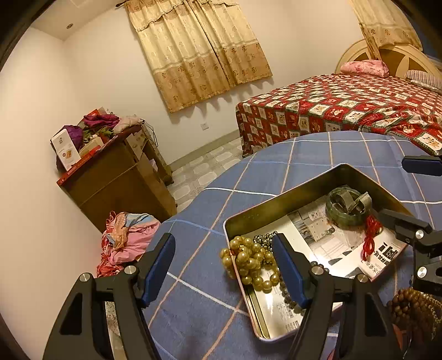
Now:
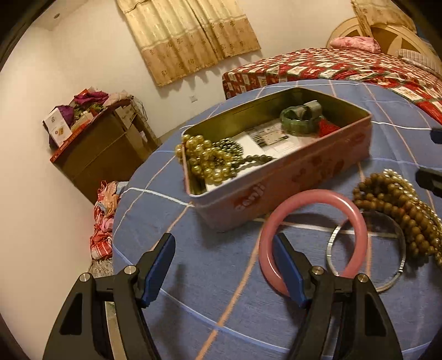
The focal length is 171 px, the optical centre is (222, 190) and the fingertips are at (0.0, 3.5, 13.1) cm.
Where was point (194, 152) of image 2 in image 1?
[246, 265]
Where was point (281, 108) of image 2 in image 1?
[326, 187]
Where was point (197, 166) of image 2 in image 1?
[247, 276]
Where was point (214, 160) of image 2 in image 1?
[262, 262]
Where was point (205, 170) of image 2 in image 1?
[255, 279]
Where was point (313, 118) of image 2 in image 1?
[363, 212]
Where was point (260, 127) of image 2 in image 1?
[304, 210]
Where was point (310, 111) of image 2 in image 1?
[361, 206]
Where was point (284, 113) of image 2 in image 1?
[330, 196]
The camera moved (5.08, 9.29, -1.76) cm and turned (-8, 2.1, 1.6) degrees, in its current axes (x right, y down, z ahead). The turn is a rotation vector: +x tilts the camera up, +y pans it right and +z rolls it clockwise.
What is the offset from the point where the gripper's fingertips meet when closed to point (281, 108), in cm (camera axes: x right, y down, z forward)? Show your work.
In image 1: (326, 187)
Lens distortion: too large to triangulate
Depth by eye ≈ 24.1 cm
Right of the camera ≈ 9.5 cm
Down from the camera ≈ -13.3 cm
Offset = (right, down, depth) - fingertips = (9.5, -13.3, 24.1) - (0.0, 3.5, 13.1) = (9.5, -16.8, 11.0) cm
Between the fingers? no
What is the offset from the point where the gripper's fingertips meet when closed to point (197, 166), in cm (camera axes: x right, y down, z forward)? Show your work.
In image 1: (247, 276)
Lens distortion: too large to triangulate
Depth by eye ≈ 19.0 cm
Right of the camera ≈ -2.9 cm
Down from the camera ≈ -2.8 cm
Offset = (right, down, depth) - fingertips = (-2.9, -2.8, 19.0) - (0.0, 3.5, 13.1) = (-2.9, -6.3, 5.9) cm
Between the fingers? no
